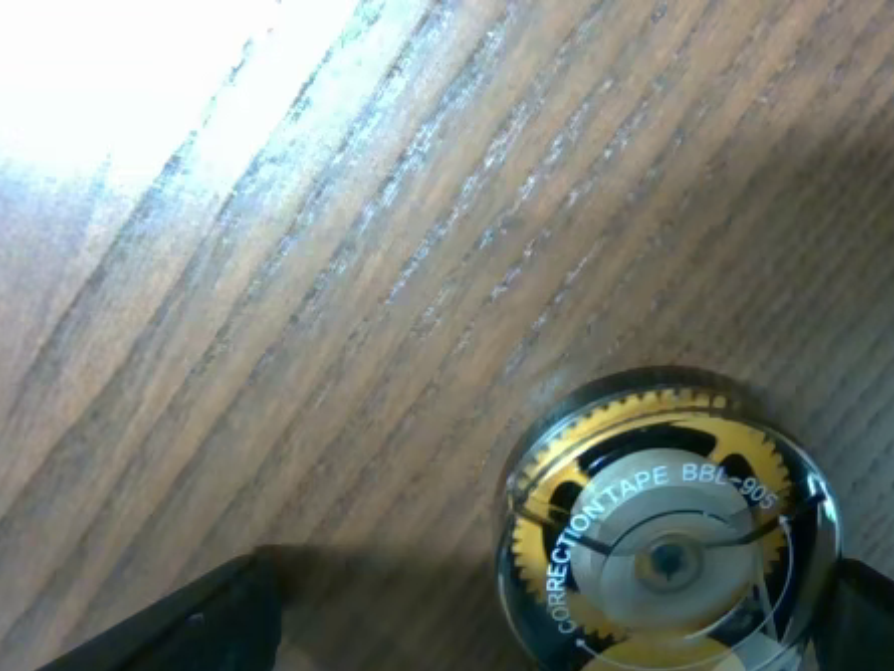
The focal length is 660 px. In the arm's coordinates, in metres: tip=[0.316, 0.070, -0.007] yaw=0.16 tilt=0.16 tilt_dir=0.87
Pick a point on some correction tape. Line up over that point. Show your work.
Correction tape: pixel (669, 543)
Where the gripper would land: (536, 593)
Offset right in the picture: about 0.018 m
Offset up in the picture: about 0.010 m
Picture right, in the arm's axes = (cos(yaw), sin(yaw)) = (cos(0.16), sin(0.16)) = (0.987, 0.159)
Picture up, in the arm's axes = (-sin(yaw), cos(yaw)) = (-0.159, 0.987)
Move = offset right * picture right + offset up * picture up = 0.018 * (0.987, 0.159) + 0.010 * (-0.159, 0.987) = (0.016, 0.013) m
Target = tip + move = (0.316, 0.070) + (0.016, 0.013) = (0.332, 0.083) m
Distance to move = sqrt(0.016^2 + 0.013^2) = 0.021 m
Lined up before moving (within 0.02 m)? 0.021 >= 0.02, so no
